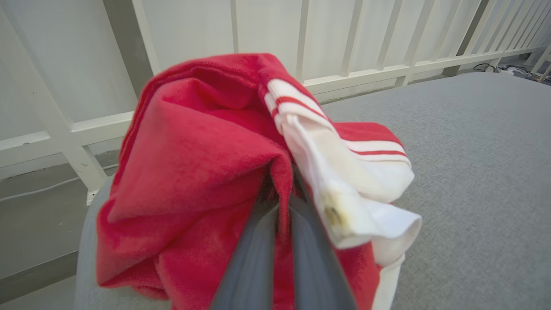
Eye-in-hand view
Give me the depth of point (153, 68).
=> 23.3 inches
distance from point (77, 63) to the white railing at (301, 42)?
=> 24.2 inches
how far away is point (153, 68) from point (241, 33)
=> 11.4 inches
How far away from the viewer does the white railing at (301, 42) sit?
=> 22.4 inches
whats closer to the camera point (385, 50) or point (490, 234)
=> point (490, 234)
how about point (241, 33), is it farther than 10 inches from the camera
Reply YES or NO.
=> YES
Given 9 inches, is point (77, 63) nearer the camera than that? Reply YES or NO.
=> NO
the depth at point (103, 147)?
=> 21.4 inches
